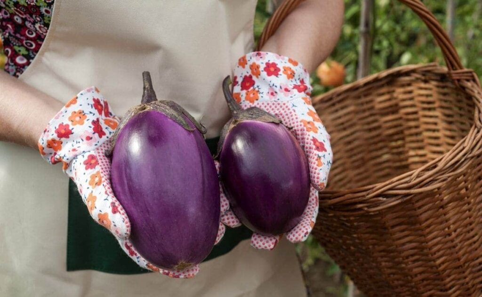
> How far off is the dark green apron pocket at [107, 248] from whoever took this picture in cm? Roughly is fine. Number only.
101
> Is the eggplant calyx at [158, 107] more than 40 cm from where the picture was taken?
Yes
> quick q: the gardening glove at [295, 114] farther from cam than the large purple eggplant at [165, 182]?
Yes
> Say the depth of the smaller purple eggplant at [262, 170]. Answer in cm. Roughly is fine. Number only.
91
